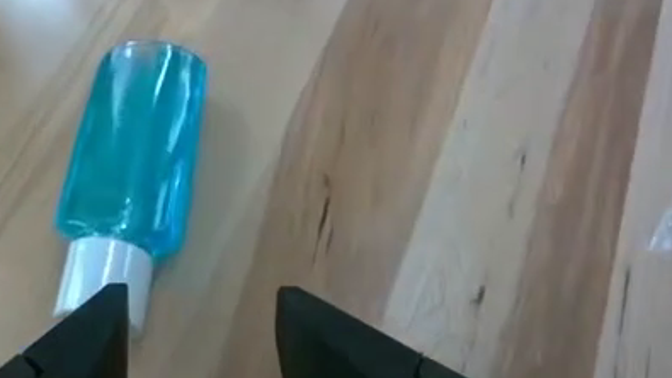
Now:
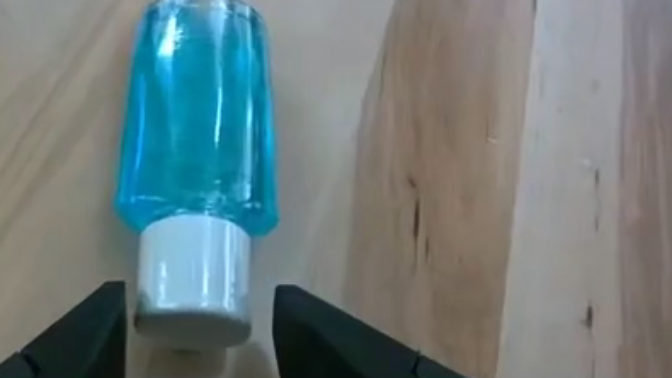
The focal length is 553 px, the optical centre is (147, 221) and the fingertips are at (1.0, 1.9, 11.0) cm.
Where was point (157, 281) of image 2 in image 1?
[69, 293]
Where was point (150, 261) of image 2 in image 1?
[69, 278]
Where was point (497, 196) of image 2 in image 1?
[410, 187]
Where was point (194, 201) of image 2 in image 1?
[107, 226]
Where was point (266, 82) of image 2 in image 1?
[196, 110]
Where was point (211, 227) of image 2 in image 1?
[114, 249]
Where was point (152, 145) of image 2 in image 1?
[83, 177]
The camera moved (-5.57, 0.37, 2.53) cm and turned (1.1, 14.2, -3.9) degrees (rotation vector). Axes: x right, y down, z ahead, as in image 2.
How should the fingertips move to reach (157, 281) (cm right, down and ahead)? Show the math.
Match in image 1: (69, 293)
Lens distortion: small
With the camera's turn undone = (69, 293) rotated by (-1.1, -14.2, 3.9) degrees = (-85, 299)
Shift in x = -85 − 157 = -242 px
Pixels from centre = -85 − 147 = -232 px
Depth = (focal length × move right − pixels from centre × move ahead) / shift = (553 × (-5.57) − (-232) × 2.53) / (-242) = (-3080.21 − (-586.96)) / (-242) = -2493.25 / (-242) = 10.3 cm
Right of the camera = (x − centre x) × depth / focal length = (157 − 147) × 10.3 / 553 = 0.2 cm
Down from the camera = (y − centre y) × depth / focal length = (281 − 221) × 10.3 / 553 = 1.1 cm
From the fingertips = (right, down, depth) − fingertips = (0.2, 1.1, 10.3) − (1.0, 1.9, 11.0) = (-0.8, -0.8, -0.7) cm
Between the fingers? yes
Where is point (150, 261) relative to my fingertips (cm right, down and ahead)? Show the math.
Match in image 1: (69, 278)
Lens distortion: small
With the camera's turn undone = (69, 278) rotated by (-1.1, -14.2, 3.9) degrees = (-84, 282)
Shift in x = -84 − 150 = -234 px
Pixels from centre = -84 − 147 = -231 px
Depth = (focal length × move right − pixels from centre × move ahead) / shift = (553 × (-5.57) − (-231) × 2.53) / (-234) = (-3080.21 − (-584.43)) / (-234) = -2495.78 / (-234) = 10.7 cm
Right of the camera = (x − centre x) × depth / focal length = (150 − 147) × 10.7 / 553 = 0.1 cm
Down from the camera = (y − centre y) × depth / focal length = (261 − 221) × 10.7 / 553 = 0.8 cm
From the fingertips = (right, down, depth) − fingertips = (0.1, 0.8, 10.7) − (1.0, 1.9, 11.0) = (-0.9, -1.1, -0.3) cm
Between the fingers? maybe
